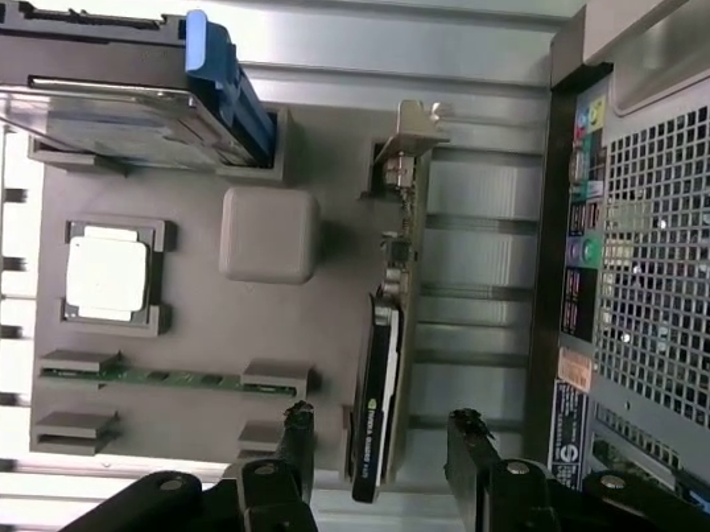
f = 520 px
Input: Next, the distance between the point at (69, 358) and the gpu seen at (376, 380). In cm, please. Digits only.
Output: 17.0
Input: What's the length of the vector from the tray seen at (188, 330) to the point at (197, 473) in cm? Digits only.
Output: 8.6
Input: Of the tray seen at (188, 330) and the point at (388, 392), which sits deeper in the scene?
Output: tray seen at (188, 330)
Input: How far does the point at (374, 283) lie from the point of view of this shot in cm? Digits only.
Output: 30.1
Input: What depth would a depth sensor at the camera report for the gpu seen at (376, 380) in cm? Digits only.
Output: 22.6
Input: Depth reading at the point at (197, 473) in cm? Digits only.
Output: 30.6
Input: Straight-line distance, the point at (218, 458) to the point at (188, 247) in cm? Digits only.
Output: 12.3
